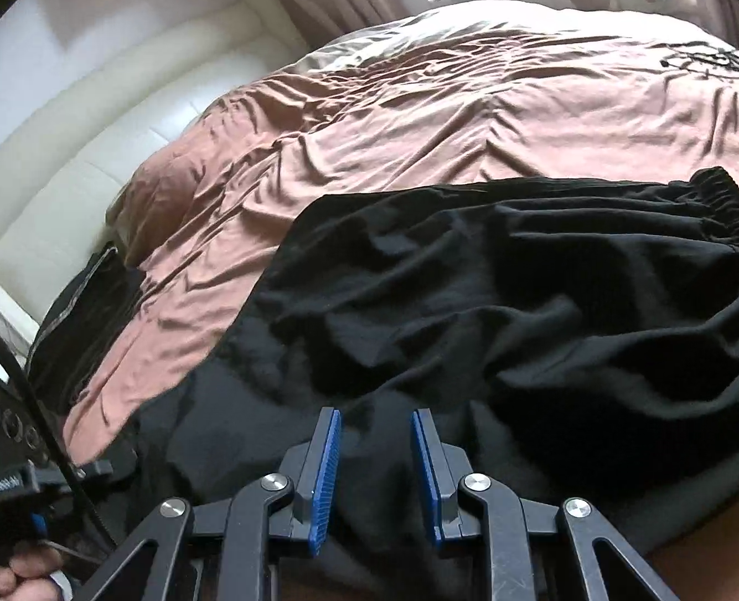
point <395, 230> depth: 232 mm
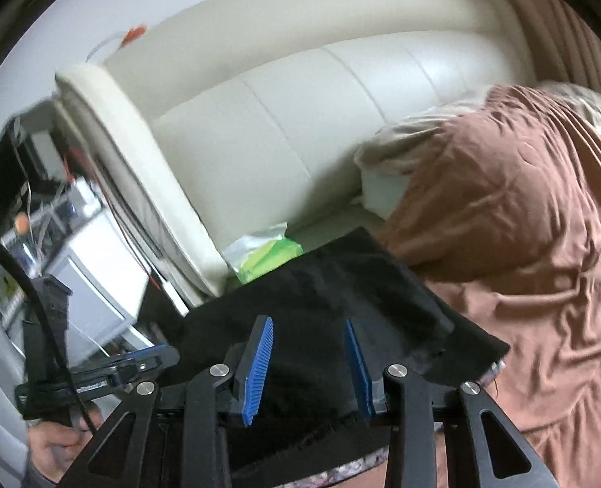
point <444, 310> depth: 170 mm
